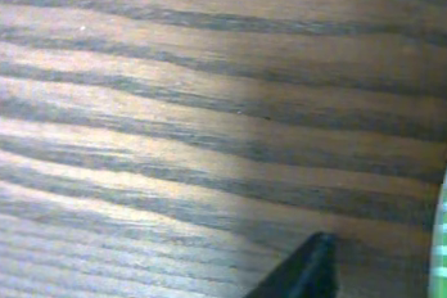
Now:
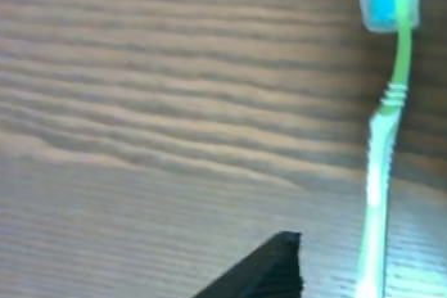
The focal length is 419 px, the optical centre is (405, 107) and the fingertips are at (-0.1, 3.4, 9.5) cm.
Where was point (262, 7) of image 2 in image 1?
out of view
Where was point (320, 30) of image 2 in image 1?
out of view
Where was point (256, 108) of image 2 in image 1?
[180, 104]
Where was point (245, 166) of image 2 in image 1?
[164, 211]
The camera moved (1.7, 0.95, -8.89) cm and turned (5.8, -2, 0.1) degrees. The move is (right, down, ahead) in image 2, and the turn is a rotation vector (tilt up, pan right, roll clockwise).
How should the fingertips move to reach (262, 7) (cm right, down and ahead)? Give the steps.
Match in image 1: out of view, so can't triangulate
Estimated depth ≈ 19.8 cm
Right of the camera = (x - centre x) × depth / focal length = (262 - 405) × 19.8 / 419 = -6.8 cm
Down from the camera = (y - centre y) × depth / focal length = (7 - 107) × 19.8 / 419 = -4.7 cm
Offset = (right, down, depth) - fingertips = (-6.8, -4.7, 19.8) - (-0.1, 3.4, 9.5) = (-6.7, -8.1, 10.3) cm
Between the fingers? no
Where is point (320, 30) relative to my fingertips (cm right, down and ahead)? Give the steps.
Match in image 1: out of view, so can't triangulate
Estimated depth ≈ 19.5 cm
Right of the camera = (x - centre x) × depth / focal length = (320 - 405) × 19.5 / 419 = -4.0 cm
Down from the camera = (y - centre y) × depth / focal length = (30 - 107) × 19.5 / 419 = -3.6 cm
Offset = (right, down, depth) - fingertips = (-4.0, -3.6, 19.5) - (-0.1, 3.4, 9.5) = (-3.9, -7.0, 10.0) cm
Between the fingers? no
